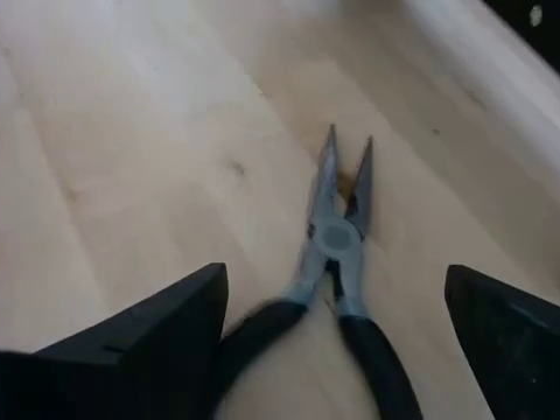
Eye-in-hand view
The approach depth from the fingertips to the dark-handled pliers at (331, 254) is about 1.3 cm.
